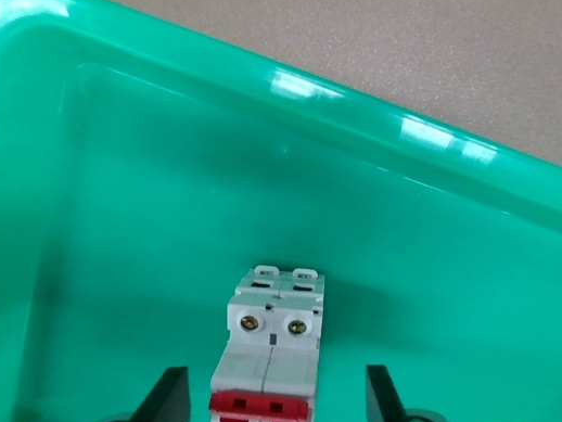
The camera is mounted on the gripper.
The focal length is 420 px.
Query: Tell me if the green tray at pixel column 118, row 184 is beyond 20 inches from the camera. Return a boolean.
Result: False
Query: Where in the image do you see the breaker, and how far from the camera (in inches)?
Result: column 267, row 399, 5.1 inches
